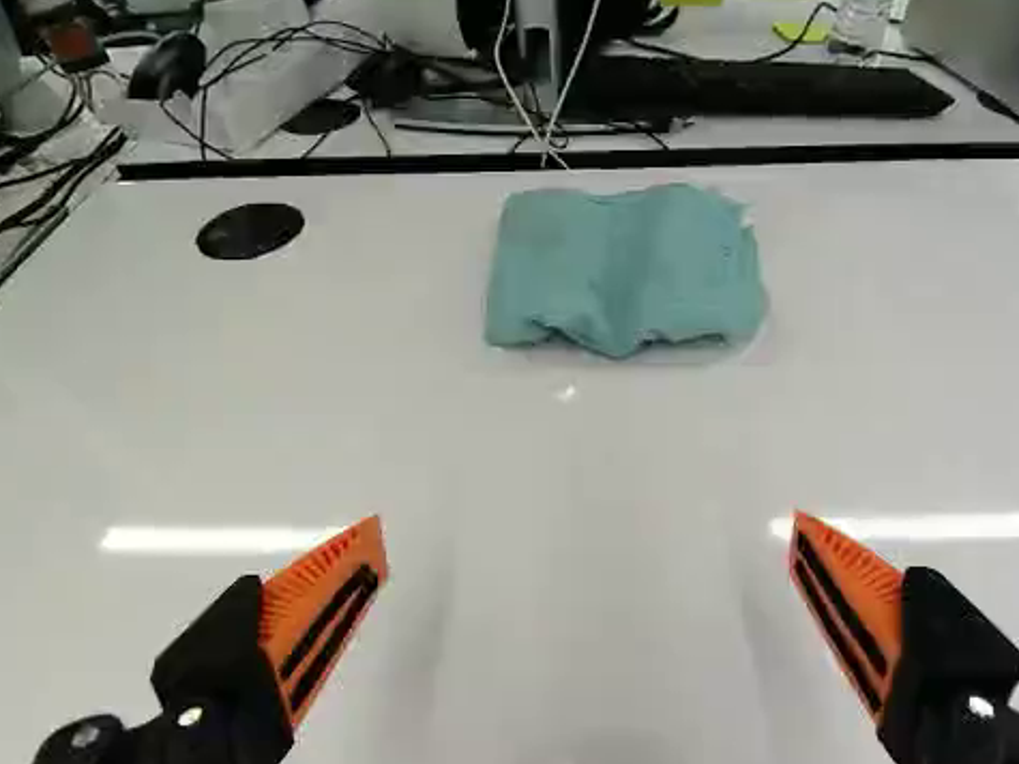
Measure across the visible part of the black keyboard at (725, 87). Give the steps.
Physical size ≈ 42.3 cm
Edge pixels: (571, 87), (938, 87)
Size in the image = 938 - 571 = 367 px
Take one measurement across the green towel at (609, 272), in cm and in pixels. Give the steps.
Physical size ≈ 20.2 cm
Edge pixels: (492, 276), (756, 267)
Size in the image = √((756 - 492)² + (276 - 267)²) = 264 px
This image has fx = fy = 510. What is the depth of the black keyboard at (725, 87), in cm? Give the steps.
Depth = focal length · physical size / size in the image = 510 · 42.3 / 367 = 58.8 cm
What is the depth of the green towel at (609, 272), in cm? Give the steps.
Depth = focal length · physical size / size in the image = 510 · 20.2 / 264 = 39.0 cm
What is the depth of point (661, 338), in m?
0.350
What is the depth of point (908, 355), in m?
0.362
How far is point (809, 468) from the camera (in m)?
0.301
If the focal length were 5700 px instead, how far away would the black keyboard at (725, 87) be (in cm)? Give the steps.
Depth = focal length · physical size / size in the image = 5700 · 42.3 / 367 = 657.0 cm
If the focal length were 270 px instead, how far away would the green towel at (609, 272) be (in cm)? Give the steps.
Depth = focal length · physical size / size in the image = 270 · 20.2 / 264 = 20.7 cm
